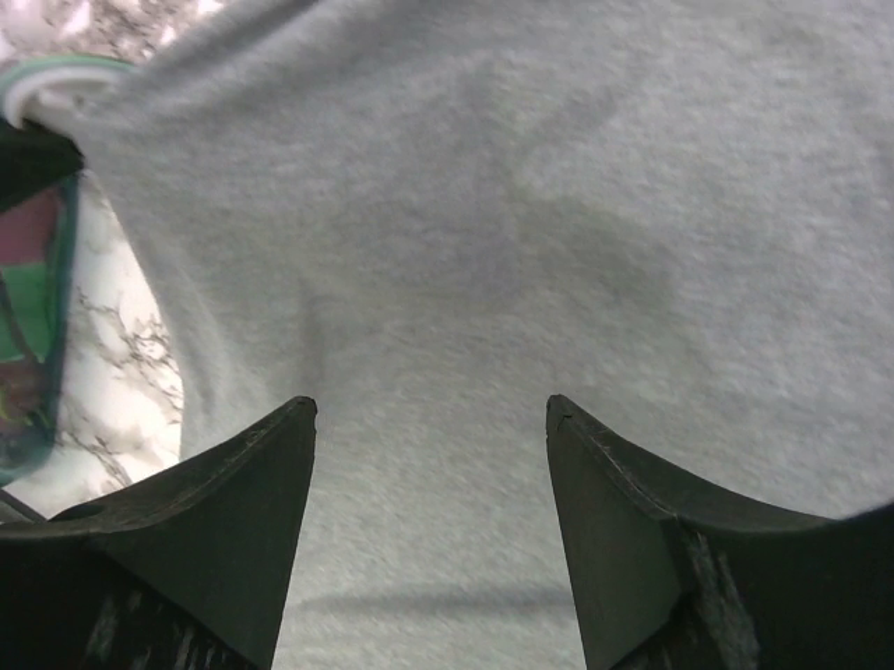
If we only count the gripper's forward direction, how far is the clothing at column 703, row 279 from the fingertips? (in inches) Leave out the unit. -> 2.8
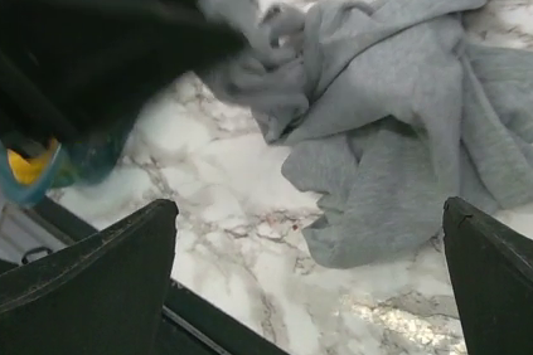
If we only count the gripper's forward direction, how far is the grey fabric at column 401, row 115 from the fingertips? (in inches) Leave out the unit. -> 4.6
